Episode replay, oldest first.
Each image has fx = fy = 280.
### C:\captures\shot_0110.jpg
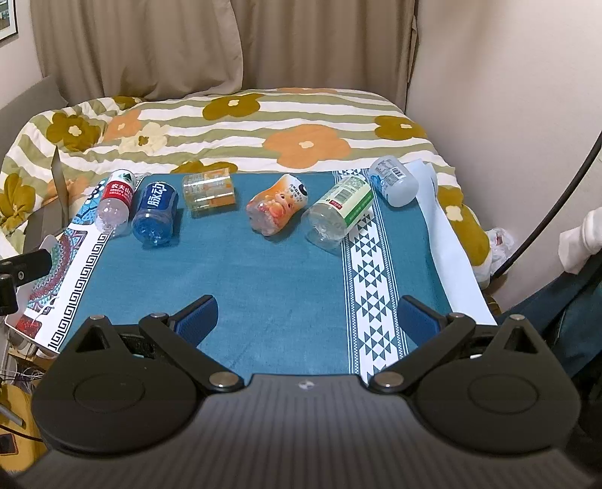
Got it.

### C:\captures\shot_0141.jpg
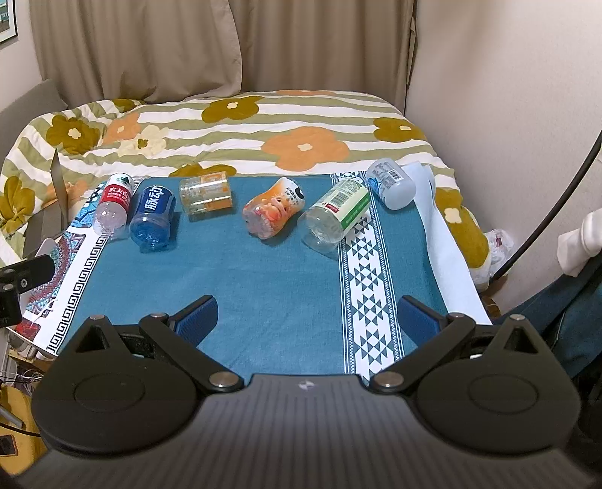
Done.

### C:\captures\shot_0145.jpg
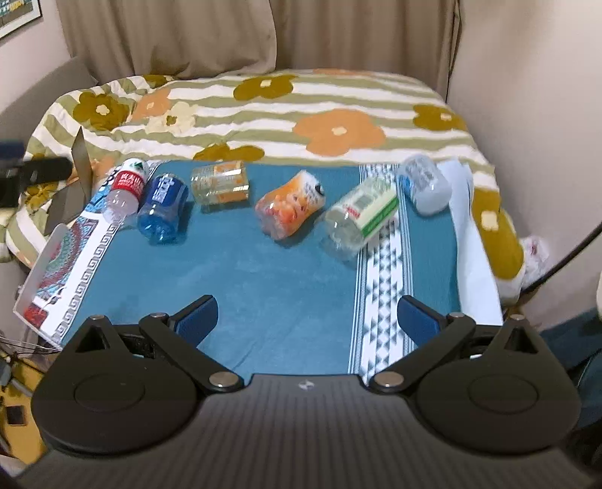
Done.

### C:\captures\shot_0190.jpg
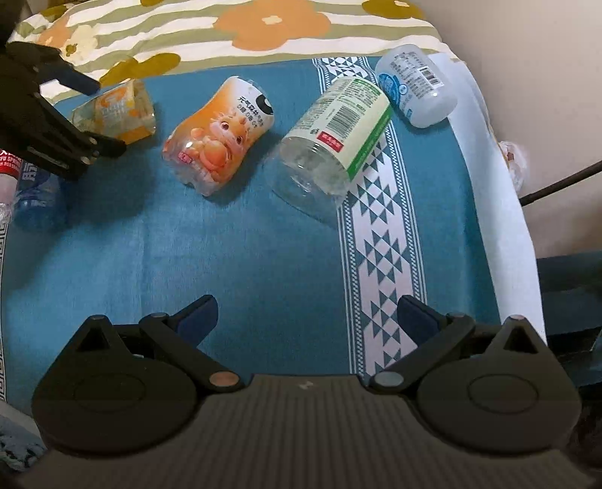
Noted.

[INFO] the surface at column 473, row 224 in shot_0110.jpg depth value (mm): 591
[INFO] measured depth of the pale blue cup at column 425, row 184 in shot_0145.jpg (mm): 356
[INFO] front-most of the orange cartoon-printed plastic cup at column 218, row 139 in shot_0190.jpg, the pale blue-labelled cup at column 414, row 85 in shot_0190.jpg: orange cartoon-printed plastic cup
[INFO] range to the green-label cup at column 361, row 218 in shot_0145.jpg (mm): 316
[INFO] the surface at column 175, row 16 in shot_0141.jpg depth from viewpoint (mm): 985
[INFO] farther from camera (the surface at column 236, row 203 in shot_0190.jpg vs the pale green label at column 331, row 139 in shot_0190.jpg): surface at column 236, row 203 in shot_0190.jpg
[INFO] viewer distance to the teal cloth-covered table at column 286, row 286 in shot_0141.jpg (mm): 355
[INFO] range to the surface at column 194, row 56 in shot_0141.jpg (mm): 1167
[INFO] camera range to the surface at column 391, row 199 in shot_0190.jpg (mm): 236
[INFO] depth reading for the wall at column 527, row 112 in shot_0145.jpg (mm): 626
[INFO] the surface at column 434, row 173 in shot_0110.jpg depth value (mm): 461
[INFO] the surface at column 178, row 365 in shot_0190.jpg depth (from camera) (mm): 61
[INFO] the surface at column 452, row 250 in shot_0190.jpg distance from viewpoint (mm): 226
